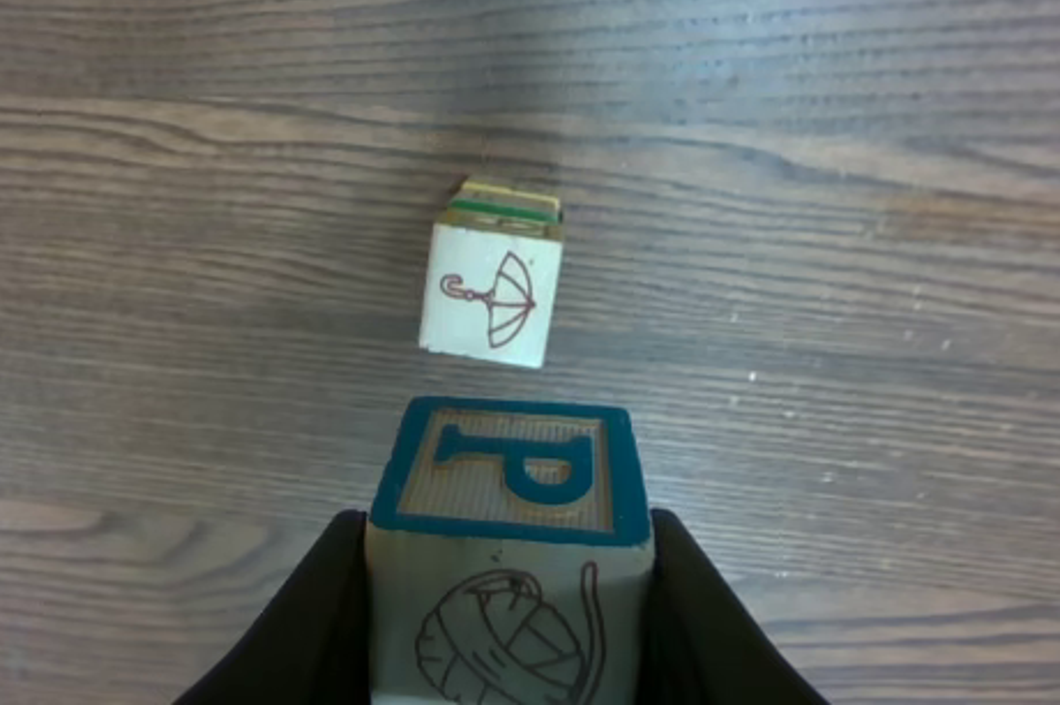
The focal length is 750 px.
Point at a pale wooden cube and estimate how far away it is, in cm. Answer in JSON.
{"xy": [496, 259], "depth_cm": 16.8}
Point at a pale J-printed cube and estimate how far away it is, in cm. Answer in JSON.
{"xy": [508, 531], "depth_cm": 7.8}
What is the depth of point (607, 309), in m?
0.263
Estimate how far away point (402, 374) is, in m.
0.274
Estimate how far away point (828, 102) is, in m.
0.241
